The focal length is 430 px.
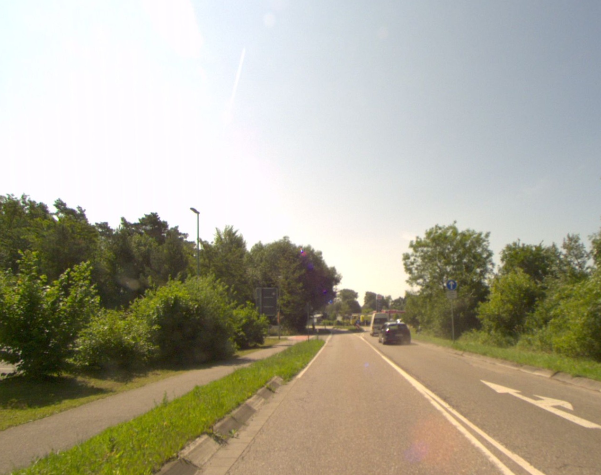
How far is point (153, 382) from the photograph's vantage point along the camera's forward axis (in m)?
13.6

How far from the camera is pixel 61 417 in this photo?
8.55 m

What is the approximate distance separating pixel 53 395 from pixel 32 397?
1.60 feet

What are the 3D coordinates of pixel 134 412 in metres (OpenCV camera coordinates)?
(-3.42, 3.64, 8.80)

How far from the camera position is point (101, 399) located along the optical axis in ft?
35.8

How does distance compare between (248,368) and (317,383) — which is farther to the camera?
(248,368)

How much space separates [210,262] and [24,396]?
49.7 metres

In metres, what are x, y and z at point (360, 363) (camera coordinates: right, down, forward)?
(2.33, 4.80, 15.77)

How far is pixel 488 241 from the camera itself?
1507 inches

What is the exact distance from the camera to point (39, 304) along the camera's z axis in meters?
12.2

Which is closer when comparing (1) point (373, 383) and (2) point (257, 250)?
(1) point (373, 383)

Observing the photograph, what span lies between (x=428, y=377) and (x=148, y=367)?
1156cm

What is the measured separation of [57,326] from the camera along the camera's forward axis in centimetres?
1256

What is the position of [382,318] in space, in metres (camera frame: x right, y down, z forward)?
(8.12, 7.92, 40.88)

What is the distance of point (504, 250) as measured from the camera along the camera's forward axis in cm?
3941

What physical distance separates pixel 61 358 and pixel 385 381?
8.84 m

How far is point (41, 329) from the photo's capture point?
1252cm

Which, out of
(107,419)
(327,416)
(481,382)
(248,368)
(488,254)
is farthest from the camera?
(488,254)

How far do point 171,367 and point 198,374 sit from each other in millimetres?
3604

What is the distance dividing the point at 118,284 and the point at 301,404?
179 ft

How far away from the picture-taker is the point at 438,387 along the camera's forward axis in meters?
9.58

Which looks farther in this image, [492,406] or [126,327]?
[126,327]

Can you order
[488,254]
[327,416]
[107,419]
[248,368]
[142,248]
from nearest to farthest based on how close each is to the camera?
[327,416] < [107,419] < [248,368] < [488,254] < [142,248]
